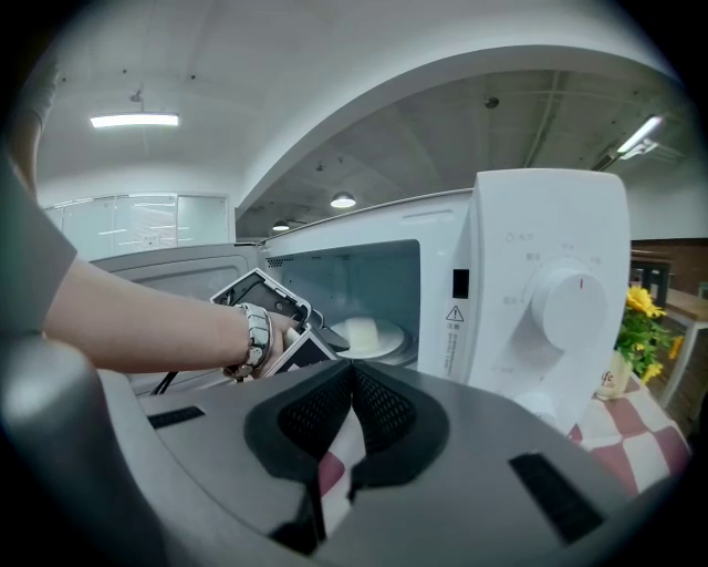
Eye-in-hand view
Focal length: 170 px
Question: What's the camera depth reading for the spot at pixel [375, 237]? A rough figure will do. Write numbers in words.
Answer: fifteen centimetres

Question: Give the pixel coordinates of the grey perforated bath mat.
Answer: no grey perforated bath mat visible

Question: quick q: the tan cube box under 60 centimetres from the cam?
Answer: not visible

Question: Determine whether the spot at pixel [266, 340] is positioned at a distance of less than 20 centimetres from the camera.
Answer: yep

